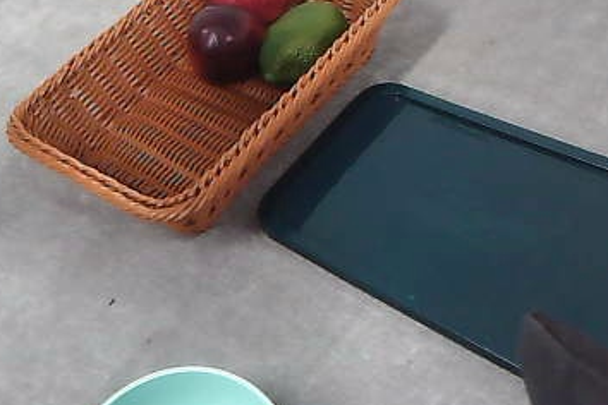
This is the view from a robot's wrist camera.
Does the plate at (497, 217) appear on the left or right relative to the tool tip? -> right
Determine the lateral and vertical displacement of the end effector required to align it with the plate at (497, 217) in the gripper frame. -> right: 165 mm, down: 142 mm
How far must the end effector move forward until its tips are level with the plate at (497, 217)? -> 337 mm
